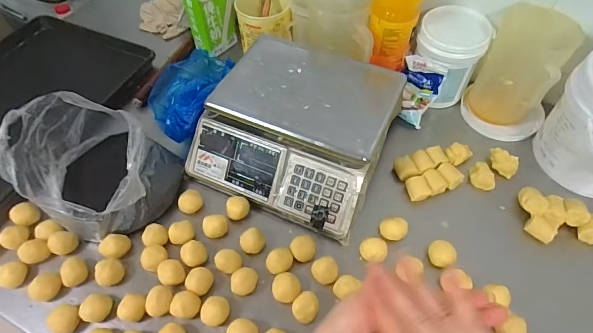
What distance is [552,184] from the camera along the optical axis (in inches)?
27.60

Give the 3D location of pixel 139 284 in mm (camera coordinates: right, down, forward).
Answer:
(-261, 196, 618)

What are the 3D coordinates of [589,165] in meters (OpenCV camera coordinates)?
(0.498, -0.001, 0.631)

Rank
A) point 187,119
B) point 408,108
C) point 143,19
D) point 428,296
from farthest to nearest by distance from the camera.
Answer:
point 143,19
point 408,108
point 187,119
point 428,296

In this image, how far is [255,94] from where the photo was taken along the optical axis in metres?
0.68

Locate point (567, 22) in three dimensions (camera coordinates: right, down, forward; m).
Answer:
(0.466, -0.247, 0.637)

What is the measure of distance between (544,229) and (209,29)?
2.605 feet

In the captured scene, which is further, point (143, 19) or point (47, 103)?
point (143, 19)

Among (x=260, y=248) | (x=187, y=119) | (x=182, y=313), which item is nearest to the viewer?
(x=182, y=313)

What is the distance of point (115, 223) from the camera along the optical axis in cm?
64.3

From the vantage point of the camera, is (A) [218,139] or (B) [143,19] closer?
(A) [218,139]

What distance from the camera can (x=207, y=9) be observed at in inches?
32.91

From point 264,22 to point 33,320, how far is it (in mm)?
708

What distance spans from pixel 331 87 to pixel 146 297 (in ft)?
1.55

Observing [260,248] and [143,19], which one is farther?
[143,19]

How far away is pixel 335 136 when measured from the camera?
2.042 feet

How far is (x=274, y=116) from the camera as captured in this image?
0.66 m

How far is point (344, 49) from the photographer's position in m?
0.74

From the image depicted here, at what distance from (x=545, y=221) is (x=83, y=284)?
0.78m

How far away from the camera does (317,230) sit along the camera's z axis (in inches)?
25.27

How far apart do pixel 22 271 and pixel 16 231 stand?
3.34 inches

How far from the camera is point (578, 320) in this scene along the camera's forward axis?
56.1cm

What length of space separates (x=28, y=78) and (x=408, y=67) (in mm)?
951
